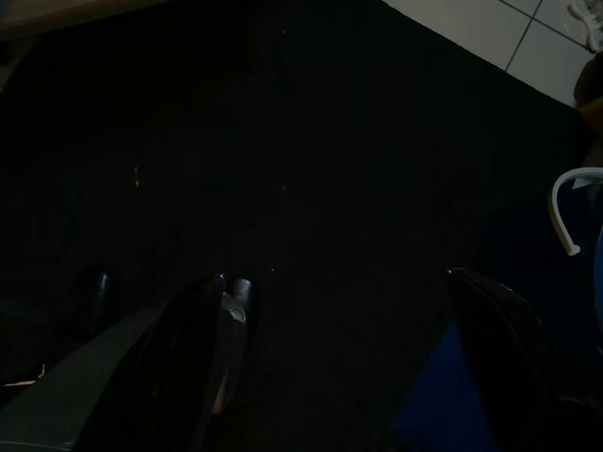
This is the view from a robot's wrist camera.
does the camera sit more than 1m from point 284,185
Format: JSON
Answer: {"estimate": false}
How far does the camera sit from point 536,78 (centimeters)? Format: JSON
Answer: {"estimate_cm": 65.3}
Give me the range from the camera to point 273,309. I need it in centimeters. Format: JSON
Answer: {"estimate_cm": 62.3}
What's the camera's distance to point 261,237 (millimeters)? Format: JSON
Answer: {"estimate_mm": 634}
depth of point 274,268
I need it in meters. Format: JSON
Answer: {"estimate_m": 0.630}
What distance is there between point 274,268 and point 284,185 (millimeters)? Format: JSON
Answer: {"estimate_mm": 141}
